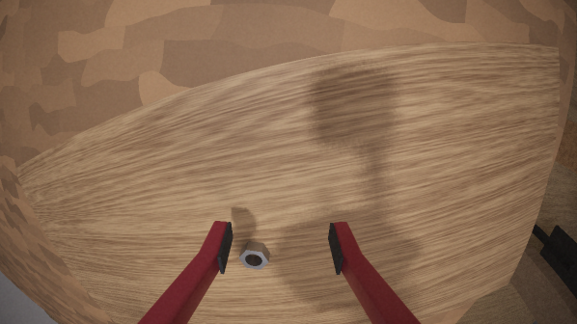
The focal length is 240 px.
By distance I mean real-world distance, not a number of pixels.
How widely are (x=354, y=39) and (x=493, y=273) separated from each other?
0.953ft

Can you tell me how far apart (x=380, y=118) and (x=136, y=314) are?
371 mm

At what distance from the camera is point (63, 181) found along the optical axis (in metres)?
0.164

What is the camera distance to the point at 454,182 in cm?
14.7

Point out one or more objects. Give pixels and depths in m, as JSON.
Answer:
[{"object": "nut", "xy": [252, 259], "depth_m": 0.173}]

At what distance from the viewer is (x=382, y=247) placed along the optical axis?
170 millimetres

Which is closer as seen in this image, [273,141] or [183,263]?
[273,141]

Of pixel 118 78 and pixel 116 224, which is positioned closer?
pixel 118 78

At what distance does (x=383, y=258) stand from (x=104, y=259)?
28.3cm

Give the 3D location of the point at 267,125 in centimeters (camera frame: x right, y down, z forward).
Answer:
(-1.2, -2.1, 13.8)

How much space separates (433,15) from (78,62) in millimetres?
246

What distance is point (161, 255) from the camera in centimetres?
18.5

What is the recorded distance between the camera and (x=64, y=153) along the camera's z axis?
0.152 m

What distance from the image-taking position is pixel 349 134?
0.453 ft

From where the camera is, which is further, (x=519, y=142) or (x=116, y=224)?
(x=116, y=224)

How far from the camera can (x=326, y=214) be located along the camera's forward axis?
160mm

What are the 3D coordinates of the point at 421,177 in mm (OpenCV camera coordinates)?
(89, 11, 147)

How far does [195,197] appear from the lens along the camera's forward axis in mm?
159
